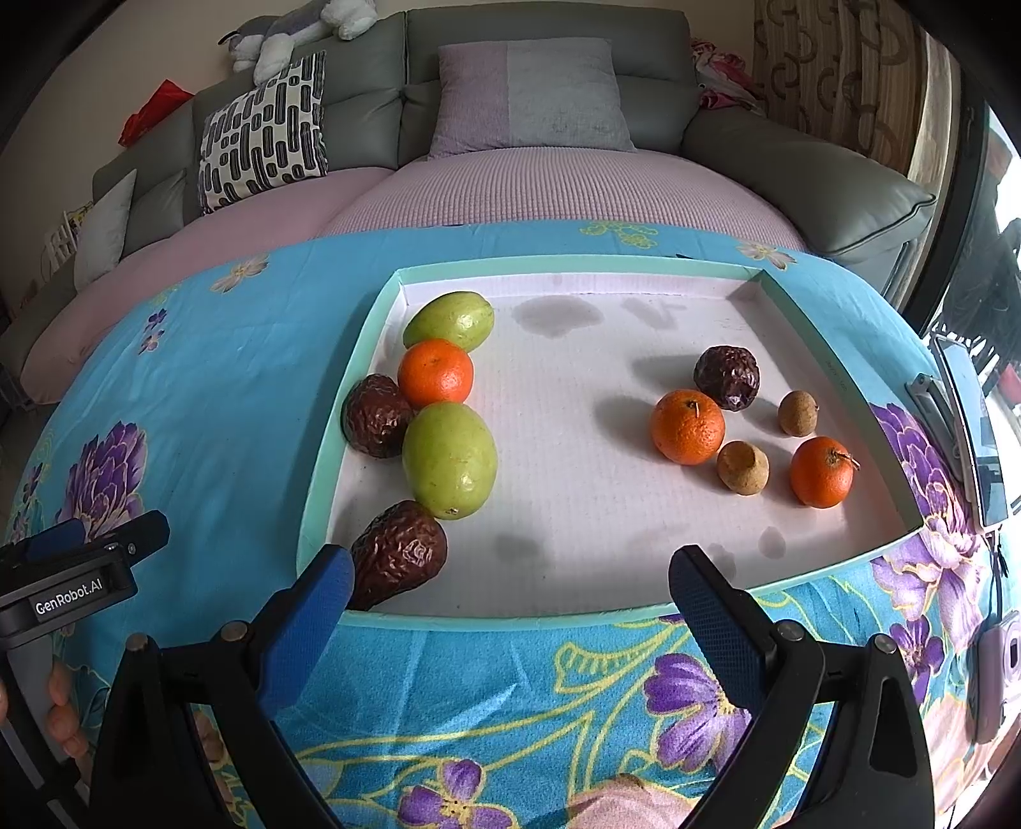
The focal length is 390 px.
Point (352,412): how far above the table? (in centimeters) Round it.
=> 3
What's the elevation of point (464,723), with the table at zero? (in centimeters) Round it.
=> 0
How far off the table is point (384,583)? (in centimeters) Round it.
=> 2
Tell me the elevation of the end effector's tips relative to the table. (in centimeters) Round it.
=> 3
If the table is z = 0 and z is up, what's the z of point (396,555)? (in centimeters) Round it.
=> 3
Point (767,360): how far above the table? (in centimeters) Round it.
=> 0
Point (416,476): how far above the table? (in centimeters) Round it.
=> 3
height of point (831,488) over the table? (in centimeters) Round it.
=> 2
